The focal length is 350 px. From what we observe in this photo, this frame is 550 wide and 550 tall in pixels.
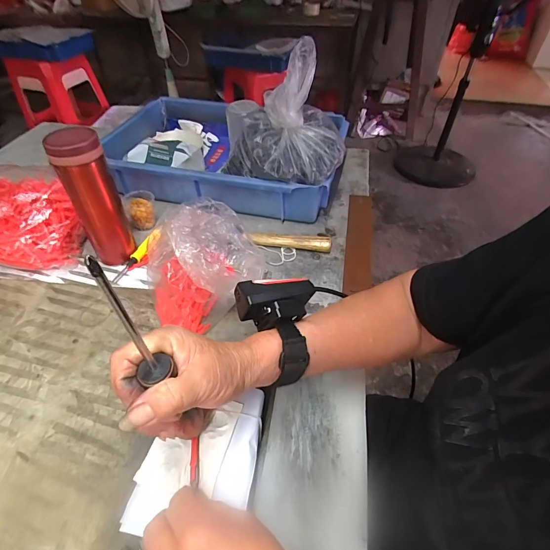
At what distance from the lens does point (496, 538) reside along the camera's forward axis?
7.45 inches

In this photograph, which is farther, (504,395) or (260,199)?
(260,199)

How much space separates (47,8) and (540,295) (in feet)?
9.297

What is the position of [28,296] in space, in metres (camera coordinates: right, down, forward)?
(-0.342, 0.030, 0.481)

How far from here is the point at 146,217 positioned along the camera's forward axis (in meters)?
0.565

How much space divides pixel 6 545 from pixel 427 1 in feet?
7.411

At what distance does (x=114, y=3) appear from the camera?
6.362 feet

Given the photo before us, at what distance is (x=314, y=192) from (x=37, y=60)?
6.450 feet

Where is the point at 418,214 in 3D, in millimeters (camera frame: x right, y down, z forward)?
(690, -292, 1662)

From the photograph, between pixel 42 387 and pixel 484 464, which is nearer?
pixel 484 464

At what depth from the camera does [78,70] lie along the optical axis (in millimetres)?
1846

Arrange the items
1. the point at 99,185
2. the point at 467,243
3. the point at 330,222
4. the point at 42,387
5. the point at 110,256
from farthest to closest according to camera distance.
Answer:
the point at 467,243 > the point at 330,222 > the point at 110,256 > the point at 99,185 > the point at 42,387

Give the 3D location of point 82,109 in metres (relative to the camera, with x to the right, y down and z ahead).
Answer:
(-1.171, -1.006, 2.104)

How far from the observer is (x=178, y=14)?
207.2 centimetres

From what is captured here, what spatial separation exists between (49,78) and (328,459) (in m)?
2.225

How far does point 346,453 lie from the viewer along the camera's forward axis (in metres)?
0.325

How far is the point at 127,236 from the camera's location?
51.3 cm

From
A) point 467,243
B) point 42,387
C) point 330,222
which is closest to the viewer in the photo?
point 42,387

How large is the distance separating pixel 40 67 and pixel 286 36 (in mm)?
1248

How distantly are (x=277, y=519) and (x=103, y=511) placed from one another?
15.4 centimetres

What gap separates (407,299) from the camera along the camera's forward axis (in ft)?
1.056

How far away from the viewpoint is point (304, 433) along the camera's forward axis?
1.110 ft

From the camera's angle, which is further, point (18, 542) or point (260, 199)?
point (260, 199)
